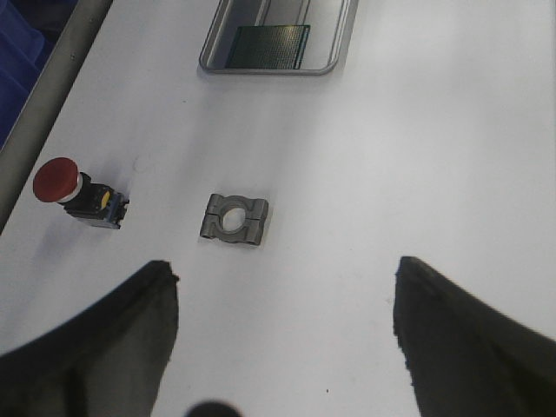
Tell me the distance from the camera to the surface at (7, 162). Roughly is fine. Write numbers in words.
Forty-three centimetres.
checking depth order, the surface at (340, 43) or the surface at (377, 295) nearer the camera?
The surface at (377, 295).
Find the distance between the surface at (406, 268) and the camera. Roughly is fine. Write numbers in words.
Eleven centimetres.
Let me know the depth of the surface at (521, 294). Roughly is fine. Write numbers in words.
Twenty-eight centimetres.
